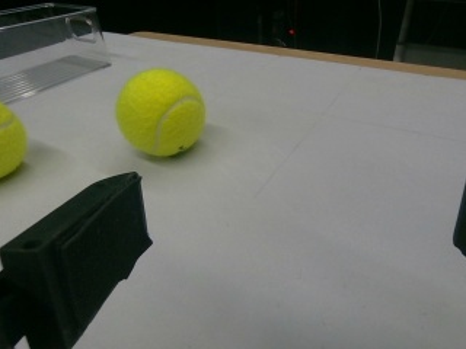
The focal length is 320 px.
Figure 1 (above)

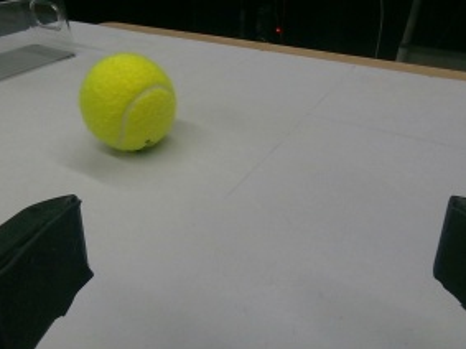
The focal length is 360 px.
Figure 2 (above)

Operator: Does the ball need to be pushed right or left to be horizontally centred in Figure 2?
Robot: Right.
